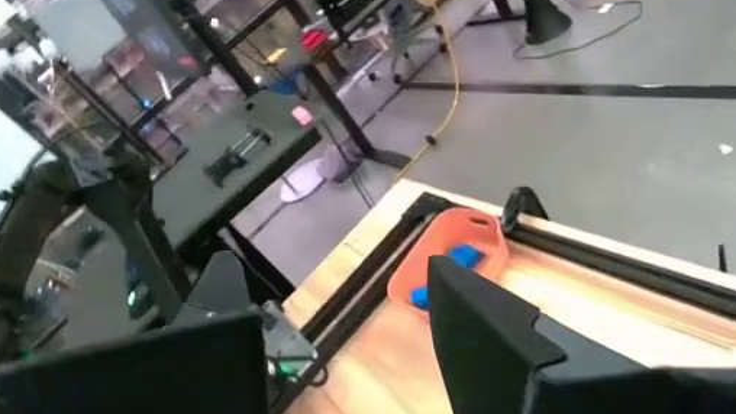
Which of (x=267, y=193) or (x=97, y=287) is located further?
(x=267, y=193)

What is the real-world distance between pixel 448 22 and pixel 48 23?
107.66 inches

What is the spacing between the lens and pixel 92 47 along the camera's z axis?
2.684 m

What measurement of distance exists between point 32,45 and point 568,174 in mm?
2984

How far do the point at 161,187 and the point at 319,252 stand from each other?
1.240m

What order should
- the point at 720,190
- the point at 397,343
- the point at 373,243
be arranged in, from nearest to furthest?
1. the point at 397,343
2. the point at 373,243
3. the point at 720,190

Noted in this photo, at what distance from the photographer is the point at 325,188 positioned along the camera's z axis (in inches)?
112.71

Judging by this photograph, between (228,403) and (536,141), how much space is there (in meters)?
2.219

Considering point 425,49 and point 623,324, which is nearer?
point 623,324

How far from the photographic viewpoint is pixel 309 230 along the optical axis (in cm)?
260.2

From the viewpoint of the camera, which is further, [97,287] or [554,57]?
[554,57]

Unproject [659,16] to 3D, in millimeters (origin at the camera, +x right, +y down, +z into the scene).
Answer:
(1396, -914, 2276)

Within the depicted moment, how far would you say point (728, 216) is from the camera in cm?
140.4

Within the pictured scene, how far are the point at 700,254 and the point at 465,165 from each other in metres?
1.066

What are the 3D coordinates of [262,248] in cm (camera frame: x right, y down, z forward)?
(-61.7, 24.0, 274.2)

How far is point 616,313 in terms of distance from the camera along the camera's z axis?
1.608 ft

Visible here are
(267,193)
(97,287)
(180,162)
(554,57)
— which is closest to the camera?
(97,287)

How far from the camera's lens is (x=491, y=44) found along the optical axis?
303.6 cm

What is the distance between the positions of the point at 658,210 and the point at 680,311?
126.0 cm

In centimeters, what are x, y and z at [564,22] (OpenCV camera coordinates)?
(111.0, -104.9, 268.0)

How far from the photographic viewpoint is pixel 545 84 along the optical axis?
2386 mm

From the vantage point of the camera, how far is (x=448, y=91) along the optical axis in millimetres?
2904

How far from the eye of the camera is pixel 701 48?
195.5cm
